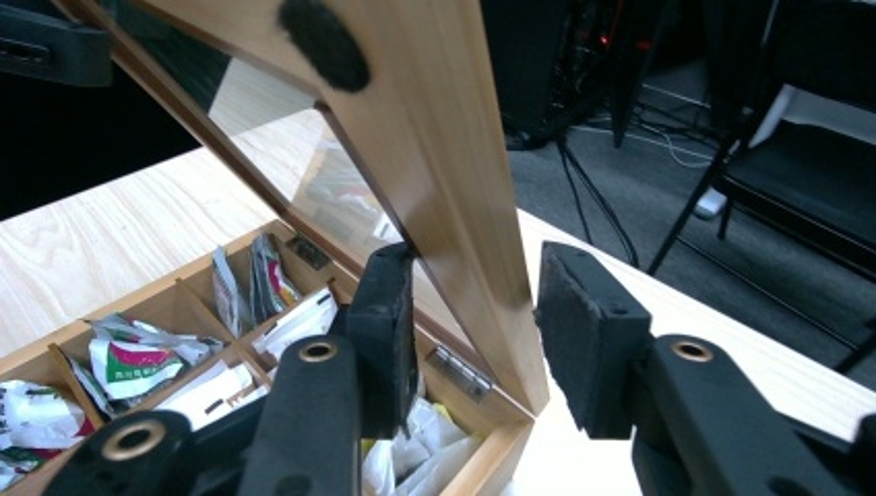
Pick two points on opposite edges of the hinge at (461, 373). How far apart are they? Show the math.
True size ≈ 3.6 cm
Opposite edges: (435, 351), (486, 393)
Apparent size = √((486 − 435)² + (393 − 351)²) = 66 px
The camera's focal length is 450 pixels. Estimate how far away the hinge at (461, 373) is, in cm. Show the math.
Depth = focal length × true size / apparent size = 450 × 3.6 / 66 = 24.5 cm
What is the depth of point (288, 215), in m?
0.324
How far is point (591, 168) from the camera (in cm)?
171.3
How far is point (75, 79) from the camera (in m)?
0.181
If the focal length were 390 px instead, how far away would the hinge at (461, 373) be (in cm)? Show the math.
Depth = focal length × true size / apparent size = 390 × 3.6 / 66 = 21.3 cm
